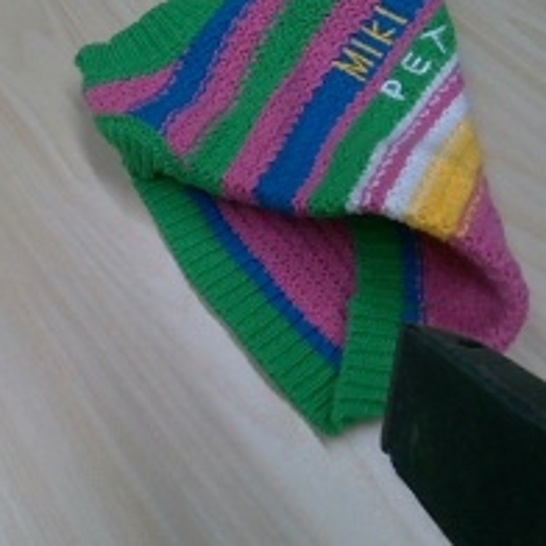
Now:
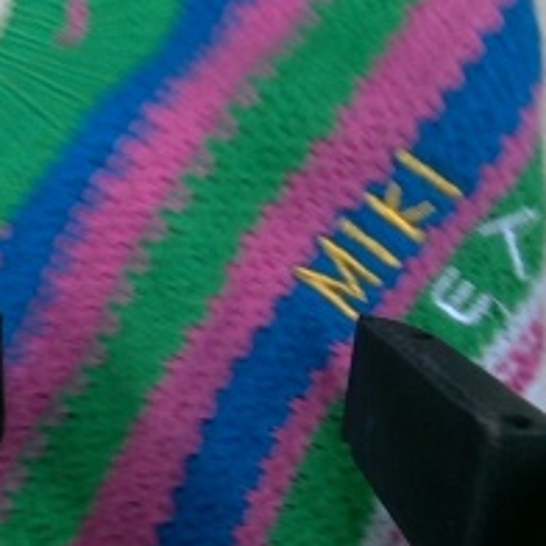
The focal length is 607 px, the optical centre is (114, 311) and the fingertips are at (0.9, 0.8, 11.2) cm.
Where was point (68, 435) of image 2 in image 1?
[226, 126]
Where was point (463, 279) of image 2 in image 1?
[415, 56]
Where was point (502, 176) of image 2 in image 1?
[426, 13]
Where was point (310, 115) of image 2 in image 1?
out of view
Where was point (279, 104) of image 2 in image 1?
out of view
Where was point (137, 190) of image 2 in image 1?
[252, 26]
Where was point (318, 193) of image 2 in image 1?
[338, 27]
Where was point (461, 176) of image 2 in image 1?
[406, 15]
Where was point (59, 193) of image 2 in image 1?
[216, 29]
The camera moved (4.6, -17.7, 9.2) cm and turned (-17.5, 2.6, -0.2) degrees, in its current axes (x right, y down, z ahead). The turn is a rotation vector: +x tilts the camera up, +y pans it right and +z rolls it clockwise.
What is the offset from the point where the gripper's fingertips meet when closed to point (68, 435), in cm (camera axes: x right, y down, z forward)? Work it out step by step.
Same point in image 1: (226, 126)
Lens distortion: small
With the camera's turn undone = (226, 126) rotated by (17.5, -2.6, 0.2) degrees = (214, -102)
Disparity in y = -102 − 435 = -537 px
Pixels from centre = -102 − 311 = -413 px
Depth = (focal length × move down − pixels from centre × move ahead) ÷ disparity = (607 × (-17.7) − (-413) × 9.2) ÷ (-537) = (-10743.9 − (-3799.6)) ÷ (-537) = -6944.3 ÷ (-537) = 12.9 cm
Right of the camera = (x − centre x) × depth ÷ focal length = (68 − 114) × 12.9 ÷ 607 = -1.0 cm
Down from the camera = (y − centre y) × depth ÷ focal length = (435 − 311) × 12.9 ÷ 607 = 2.6 cm
Offset = (right, down, depth) − fingertips = (-1.0, 2.6, 12.9) − (0.9, 0.8, 11.2) = (-1.9, 1.8, 1.7) cm
Between the fingers? no
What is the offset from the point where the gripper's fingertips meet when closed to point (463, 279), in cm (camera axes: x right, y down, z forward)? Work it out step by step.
Same point in image 1: (415, 56)
Lens distortion: small
With the camera's turn undone = (415, 56) rotated by (17.5, -2.6, 0.2) degrees = (440, -192)
Disparity in y = -192 − 279 = -471 px
Pixels from centre = -192 − 311 = -503 px
Depth = (focal length × move down − pixels from centre × move ahead) ÷ disparity = (607 × (-17.7) − (-503) × 9.2) ÷ (-471) = (-10743.9 − (-4627.6)) ÷ (-471) = -6116.3 ÷ (-471) = 13.0 cm
Right of the camera = (x − centre x) × depth ÷ focal length = (463 − 114) × 13.0 ÷ 607 = 7.5 cm
Down from the camera = (y − centre y) × depth ÷ focal length = (279 − 311) × 13.0 ÷ 607 = -0.7 cm
Offset = (right, down, depth) − fingertips = (7.5, -0.7, 13.0) − (0.9, 0.8, 11.2) = (6.6, -1.5, 1.8) cm
Between the fingers? no
